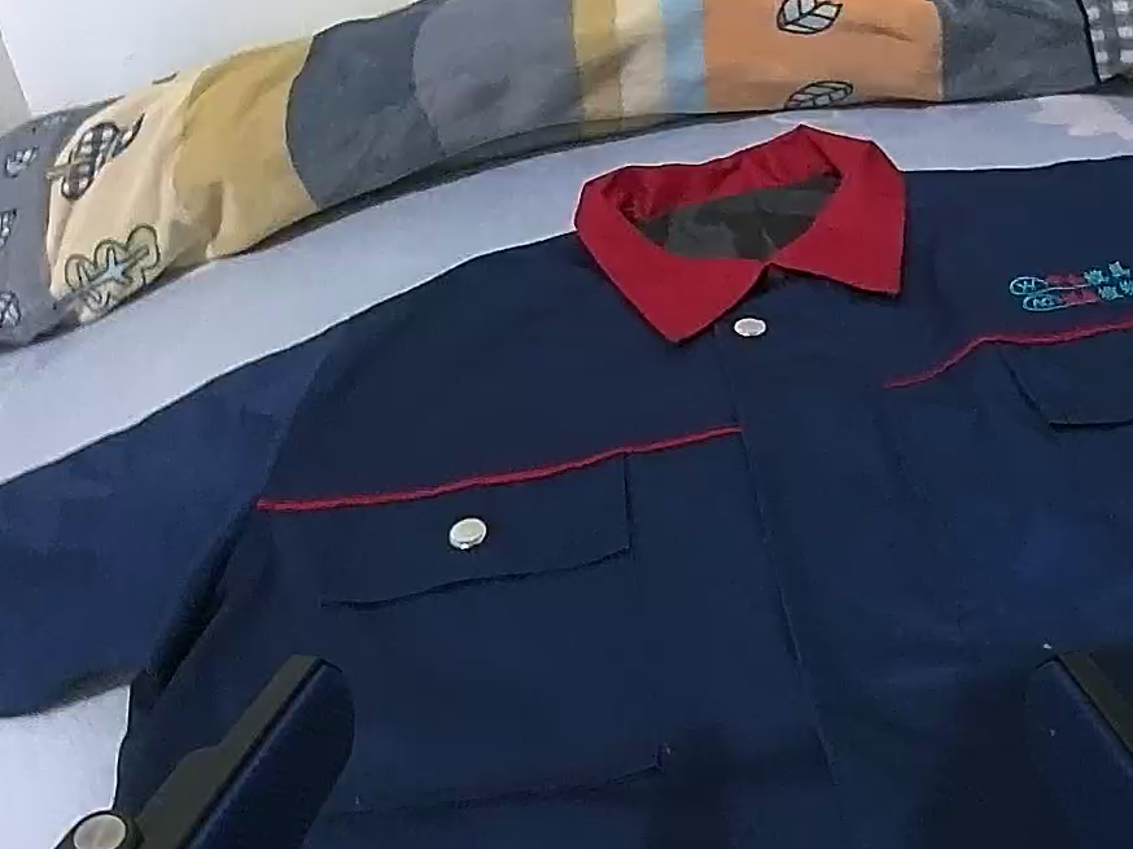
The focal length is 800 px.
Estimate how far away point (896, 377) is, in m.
0.295
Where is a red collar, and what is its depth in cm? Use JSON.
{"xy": [742, 231], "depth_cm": 39.3}
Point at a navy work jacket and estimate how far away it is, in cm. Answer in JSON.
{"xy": [858, 568], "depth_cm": 23.2}
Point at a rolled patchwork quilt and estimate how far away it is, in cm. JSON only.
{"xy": [599, 23], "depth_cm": 48.3}
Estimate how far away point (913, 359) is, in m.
0.302
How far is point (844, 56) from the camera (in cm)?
49.0
